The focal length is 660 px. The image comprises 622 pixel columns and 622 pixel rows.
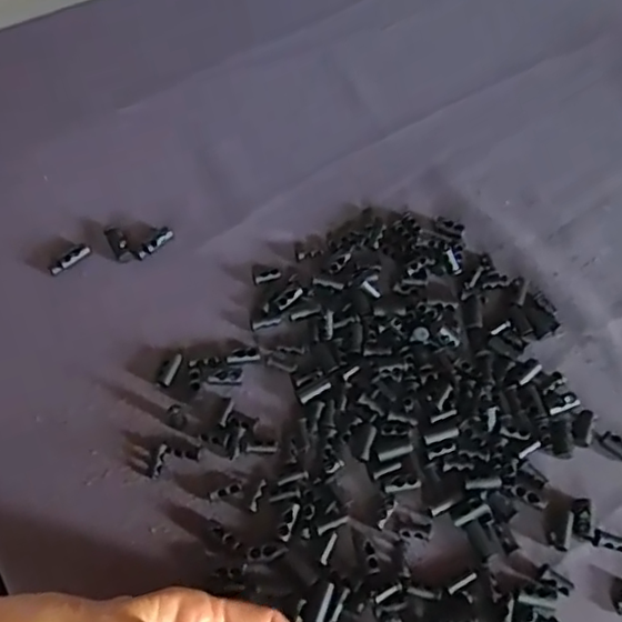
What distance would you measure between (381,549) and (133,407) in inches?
5.61

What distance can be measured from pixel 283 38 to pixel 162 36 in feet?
0.29

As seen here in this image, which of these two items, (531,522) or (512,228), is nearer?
(531,522)

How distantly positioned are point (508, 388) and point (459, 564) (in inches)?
3.68

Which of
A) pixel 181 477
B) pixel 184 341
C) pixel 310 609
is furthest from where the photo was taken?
pixel 184 341

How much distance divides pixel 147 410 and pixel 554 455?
0.682 feet

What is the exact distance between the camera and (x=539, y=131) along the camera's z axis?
45.2 centimetres

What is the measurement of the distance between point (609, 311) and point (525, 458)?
0.11m

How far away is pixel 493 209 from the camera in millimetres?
415

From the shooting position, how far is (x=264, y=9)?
0.49 meters

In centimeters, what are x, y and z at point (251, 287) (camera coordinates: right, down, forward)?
(-3.4, -1.4, 37.5)

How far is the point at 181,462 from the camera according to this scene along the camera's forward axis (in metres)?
0.32

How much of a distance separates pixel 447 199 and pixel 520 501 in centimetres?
19.1

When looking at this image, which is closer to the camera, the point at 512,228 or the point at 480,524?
the point at 480,524

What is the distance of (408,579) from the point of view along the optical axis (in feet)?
0.97

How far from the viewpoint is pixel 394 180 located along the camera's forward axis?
16.51 inches

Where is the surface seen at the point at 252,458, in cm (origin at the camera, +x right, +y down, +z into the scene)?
(-2.9, 7.3, 32.5)

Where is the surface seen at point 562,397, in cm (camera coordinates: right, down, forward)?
(13.2, 4.5, 34.3)

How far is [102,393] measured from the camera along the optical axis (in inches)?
13.48

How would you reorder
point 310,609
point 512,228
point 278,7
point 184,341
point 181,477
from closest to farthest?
point 310,609 < point 181,477 < point 184,341 < point 512,228 < point 278,7

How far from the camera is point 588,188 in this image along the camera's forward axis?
0.43m

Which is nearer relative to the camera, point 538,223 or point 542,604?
point 542,604

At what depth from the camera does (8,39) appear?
479 millimetres
